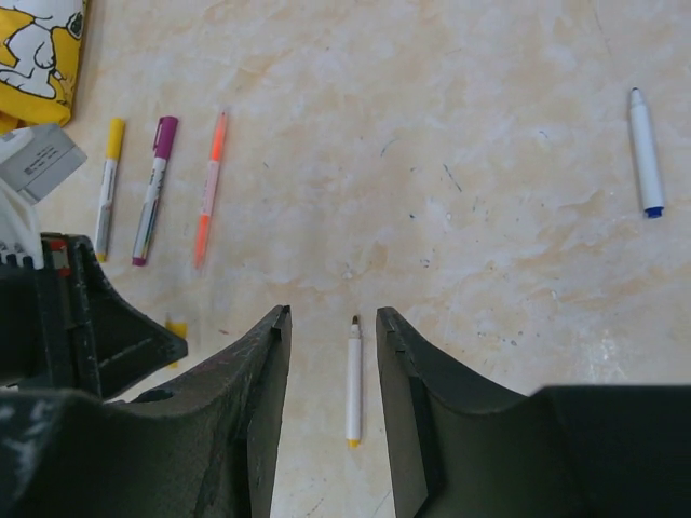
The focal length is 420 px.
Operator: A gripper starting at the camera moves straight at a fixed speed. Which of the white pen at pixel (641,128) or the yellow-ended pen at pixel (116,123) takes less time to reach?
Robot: The white pen
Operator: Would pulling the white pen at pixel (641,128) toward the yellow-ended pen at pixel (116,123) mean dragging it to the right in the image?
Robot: No
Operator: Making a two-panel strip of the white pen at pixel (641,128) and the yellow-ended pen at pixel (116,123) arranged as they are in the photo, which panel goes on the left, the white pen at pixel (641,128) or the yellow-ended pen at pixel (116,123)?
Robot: The yellow-ended pen
